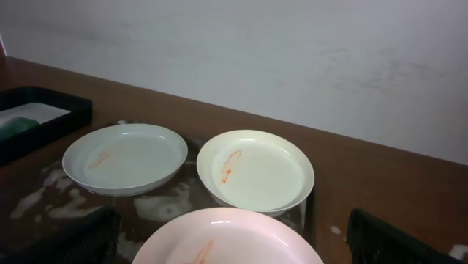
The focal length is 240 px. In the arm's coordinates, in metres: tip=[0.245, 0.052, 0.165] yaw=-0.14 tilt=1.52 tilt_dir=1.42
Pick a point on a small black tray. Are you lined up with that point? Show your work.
Small black tray: at (25, 142)
Where the gripper would land if it went straight down: below the image
Error right in the image ≈ -0.316 m
Error up in the image ≈ 0.256 m
Image right, in the arm's axes = (cos(yaw), sin(yaw)) = (cos(-0.14), sin(-0.14)) = (0.990, -0.140)
Image up, in the arm's axes = (-sin(yaw), cos(yaw)) = (0.140, 0.990)
Move = error right · image right + error up · image up = -0.316 · (0.990, -0.140) + 0.256 · (0.140, 0.990) = (-0.277, 0.298) m
Target = tip + move = (0.245, 0.052) + (-0.277, 0.298) = (-0.032, 0.350) m
Distance to move = √((-0.277)² + 0.298²) = 0.407 m
Lined up (within 0.02 m)? 0.407 ≥ 0.02, so no
